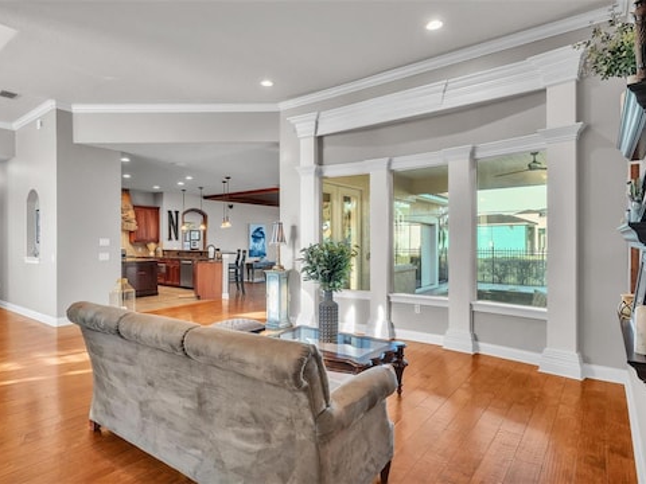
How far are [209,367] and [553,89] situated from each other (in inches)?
157

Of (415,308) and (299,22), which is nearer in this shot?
(299,22)

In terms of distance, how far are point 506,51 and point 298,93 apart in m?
2.65

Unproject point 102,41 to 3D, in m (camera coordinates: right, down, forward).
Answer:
(-2.26, -2.07, 4.10)

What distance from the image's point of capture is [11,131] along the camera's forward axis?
273 inches

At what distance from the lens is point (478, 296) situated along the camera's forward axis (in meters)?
4.68

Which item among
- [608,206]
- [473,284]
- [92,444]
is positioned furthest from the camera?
[473,284]

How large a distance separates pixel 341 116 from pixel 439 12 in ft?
6.43

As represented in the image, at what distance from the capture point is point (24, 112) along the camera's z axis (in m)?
6.36

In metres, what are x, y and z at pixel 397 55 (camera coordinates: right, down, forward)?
(0.83, -2.08, 4.58)

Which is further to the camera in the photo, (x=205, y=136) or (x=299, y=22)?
(x=205, y=136)

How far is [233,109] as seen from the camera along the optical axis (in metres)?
6.20

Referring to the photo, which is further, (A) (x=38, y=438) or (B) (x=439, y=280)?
(B) (x=439, y=280)

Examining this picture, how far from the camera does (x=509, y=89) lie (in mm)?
4231

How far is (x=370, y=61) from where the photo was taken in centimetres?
471

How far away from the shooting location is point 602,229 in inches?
149

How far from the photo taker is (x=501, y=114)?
4.43 meters

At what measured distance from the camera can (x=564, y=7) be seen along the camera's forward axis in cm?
369

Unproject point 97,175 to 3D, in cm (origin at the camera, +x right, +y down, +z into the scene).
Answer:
(-368, -108, 650)

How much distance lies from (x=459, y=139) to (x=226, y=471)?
164 inches

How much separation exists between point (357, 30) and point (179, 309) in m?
5.55

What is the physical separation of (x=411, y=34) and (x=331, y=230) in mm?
2744

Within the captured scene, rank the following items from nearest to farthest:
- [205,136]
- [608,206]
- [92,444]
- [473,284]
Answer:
[92,444] < [608,206] < [473,284] < [205,136]
